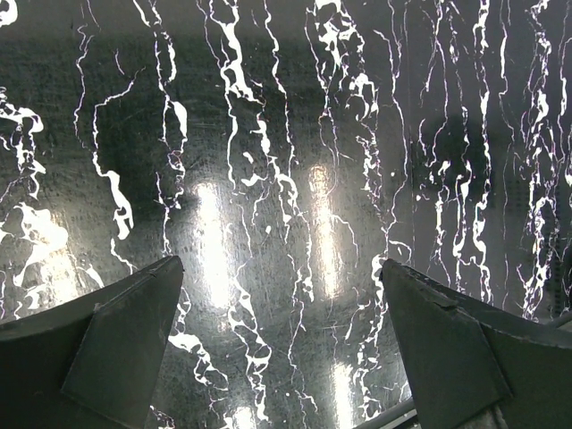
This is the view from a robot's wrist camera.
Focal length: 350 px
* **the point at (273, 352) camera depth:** 343 mm
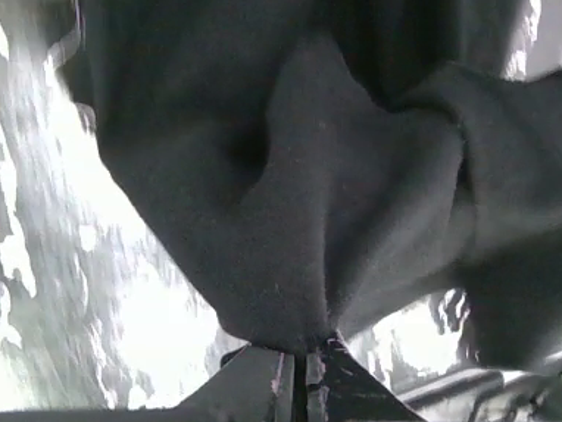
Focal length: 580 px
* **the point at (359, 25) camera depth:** 285 mm
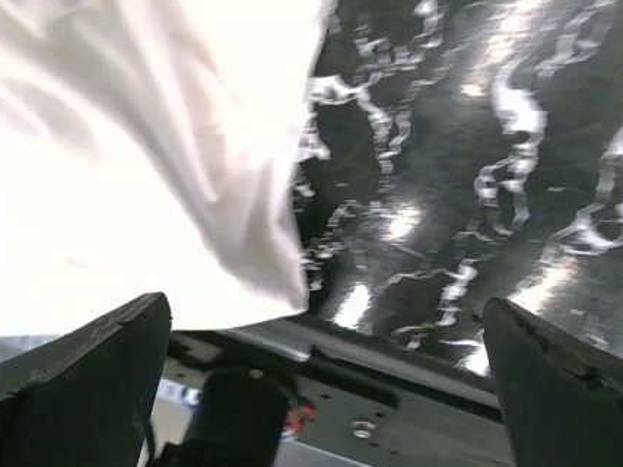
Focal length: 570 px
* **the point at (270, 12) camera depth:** 198 mm
